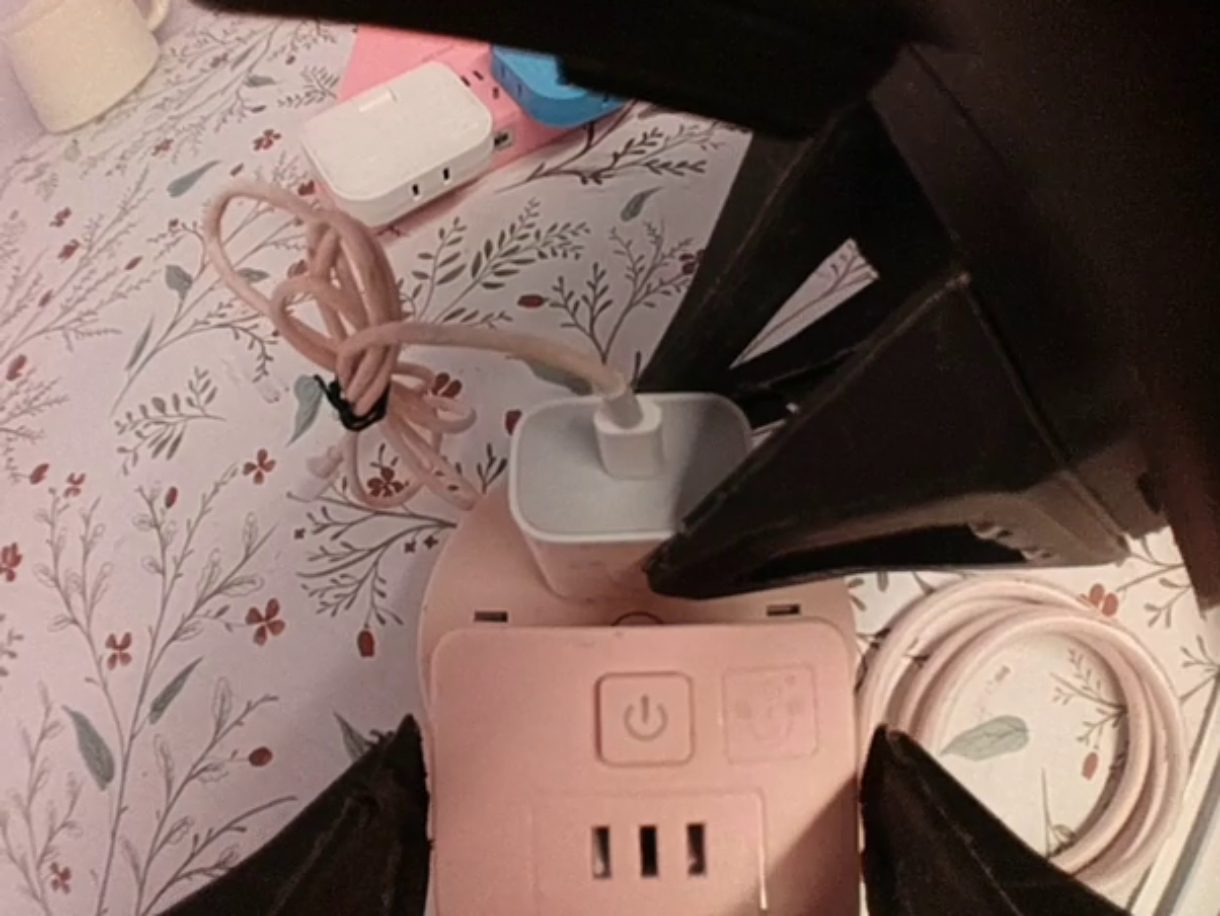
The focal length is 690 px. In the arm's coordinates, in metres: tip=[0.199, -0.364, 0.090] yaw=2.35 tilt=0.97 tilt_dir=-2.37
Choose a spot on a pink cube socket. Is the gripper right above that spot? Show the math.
Pink cube socket: at (643, 756)
Where the gripper would land: (645, 770)
Error right in the image ≈ 0.000 m
Error up in the image ≈ 0.001 m
Image right, in the arm's axes = (cos(yaw), sin(yaw)) = (cos(2.35), sin(2.35)) = (-0.703, 0.711)
Image up, in the arm's axes = (-sin(yaw), cos(yaw)) = (-0.711, -0.703)
Move = error right × image right + error up × image up = 0.000 × (-0.703, 0.711) + 0.001 × (-0.711, -0.703) = (-0.001, -0.001) m
Target = tip + move = (0.199, -0.364) + (-0.001, -0.001) = (0.198, -0.365) m
Length of the move = √((-0.001)² + (-0.001)²) = 0.001 m
Lined up (within 0.02 m)? 0.001 < 0.02, so yes
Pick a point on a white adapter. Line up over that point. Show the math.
White adapter: at (400, 136)
Where the gripper would land: (645, 770)
Error right in the image ≈ -0.085 m
Error up in the image ≈ 0.198 m
Image right, in the arm's axes = (cos(yaw), sin(yaw)) = (cos(2.35), sin(2.35)) = (-0.703, 0.711)
Image up, in the arm's axes = (-sin(yaw), cos(yaw)) = (-0.711, -0.703)
Move = error right × image right + error up × image up = -0.085 × (-0.703, 0.711) + 0.198 × (-0.711, -0.703) = (-0.081, -0.200) m
Target = tip + move = (0.199, -0.364) + (-0.081, -0.200) = (0.118, -0.564) m
Length of the move = √((-0.081)² + (-0.200)²) = 0.216 m
Lined up before moving (within 0.02 m)? 0.216 ≥ 0.02, so no
